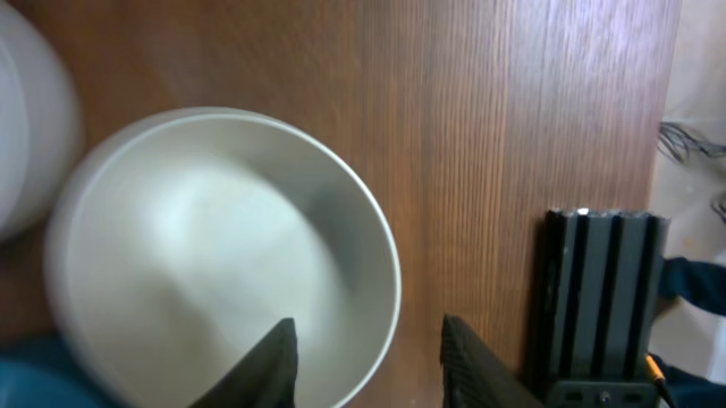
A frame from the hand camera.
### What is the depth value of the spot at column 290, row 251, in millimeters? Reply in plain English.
The range from the camera to the spot at column 290, row 251 is 241mm.

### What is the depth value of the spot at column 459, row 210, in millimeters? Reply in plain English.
The range from the camera to the spot at column 459, row 210 is 234mm.

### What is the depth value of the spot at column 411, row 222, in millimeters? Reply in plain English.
The range from the camera to the spot at column 411, row 222 is 236mm.

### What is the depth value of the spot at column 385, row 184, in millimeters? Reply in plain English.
The range from the camera to the spot at column 385, row 184 is 232mm.

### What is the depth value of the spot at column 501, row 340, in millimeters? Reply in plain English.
The range from the camera to the spot at column 501, row 340 is 248mm.

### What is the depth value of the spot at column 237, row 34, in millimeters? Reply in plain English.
The range from the camera to the spot at column 237, row 34 is 219mm.

